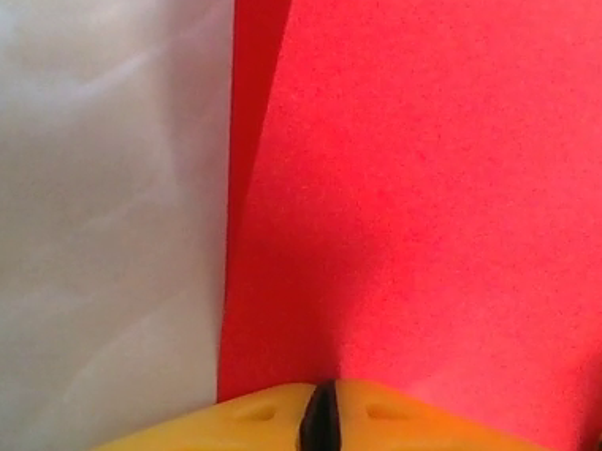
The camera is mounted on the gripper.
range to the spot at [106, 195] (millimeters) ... 70
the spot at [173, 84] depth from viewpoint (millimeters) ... 70
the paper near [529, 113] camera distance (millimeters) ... 82
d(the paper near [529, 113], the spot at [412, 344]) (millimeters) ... 38
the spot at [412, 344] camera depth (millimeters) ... 96
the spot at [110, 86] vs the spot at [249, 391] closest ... spot at [110, 86]
